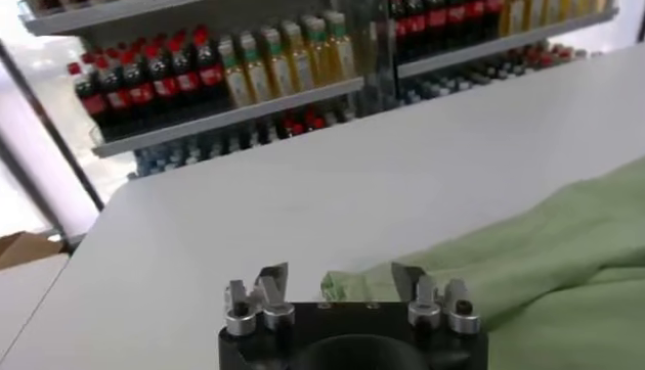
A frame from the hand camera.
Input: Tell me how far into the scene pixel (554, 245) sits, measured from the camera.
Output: ~0.303 metres
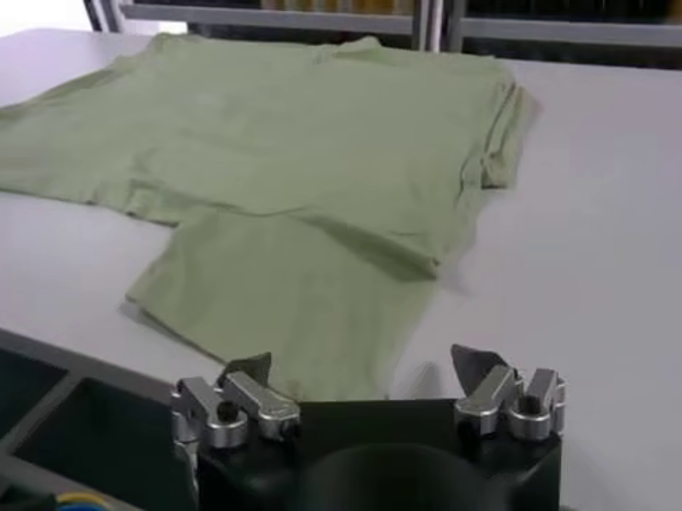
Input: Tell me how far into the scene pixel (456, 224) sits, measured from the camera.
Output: ~0.358 metres
